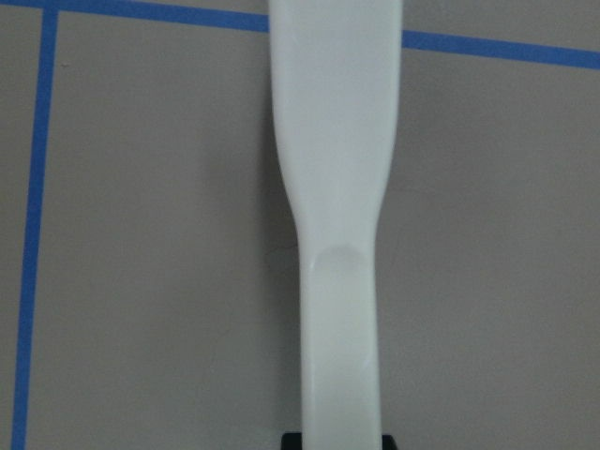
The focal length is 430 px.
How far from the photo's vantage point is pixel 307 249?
0.143 meters

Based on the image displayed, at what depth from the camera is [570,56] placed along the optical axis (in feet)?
0.839

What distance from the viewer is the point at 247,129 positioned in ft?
0.887

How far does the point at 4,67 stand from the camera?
275 mm

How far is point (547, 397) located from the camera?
27.3 cm

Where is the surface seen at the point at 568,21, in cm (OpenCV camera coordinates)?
(15.8, -11.9, 25.4)

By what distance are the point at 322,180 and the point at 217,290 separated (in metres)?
0.162

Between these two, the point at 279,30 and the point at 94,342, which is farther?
the point at 94,342

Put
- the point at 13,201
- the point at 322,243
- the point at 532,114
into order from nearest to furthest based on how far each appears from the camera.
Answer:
the point at 322,243 < the point at 532,114 < the point at 13,201

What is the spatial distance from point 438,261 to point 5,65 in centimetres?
30.1

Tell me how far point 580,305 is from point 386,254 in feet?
0.405

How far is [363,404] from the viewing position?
13.9 centimetres

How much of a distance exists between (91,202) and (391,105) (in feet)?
0.704

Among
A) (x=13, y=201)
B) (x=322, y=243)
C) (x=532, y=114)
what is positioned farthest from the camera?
(x=13, y=201)

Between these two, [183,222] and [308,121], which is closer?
[308,121]

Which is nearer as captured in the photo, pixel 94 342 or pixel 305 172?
pixel 305 172

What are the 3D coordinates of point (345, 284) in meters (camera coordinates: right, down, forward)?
(0.014, 0.020, 0.140)

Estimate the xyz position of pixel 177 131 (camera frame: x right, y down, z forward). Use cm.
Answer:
(-7.8, -5.8, 27.3)

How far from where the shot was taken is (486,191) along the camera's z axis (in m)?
0.265

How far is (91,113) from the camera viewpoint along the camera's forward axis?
0.901 feet

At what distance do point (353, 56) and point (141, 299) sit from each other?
214 mm

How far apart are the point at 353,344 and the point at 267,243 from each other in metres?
0.144

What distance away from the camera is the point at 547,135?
0.260 meters
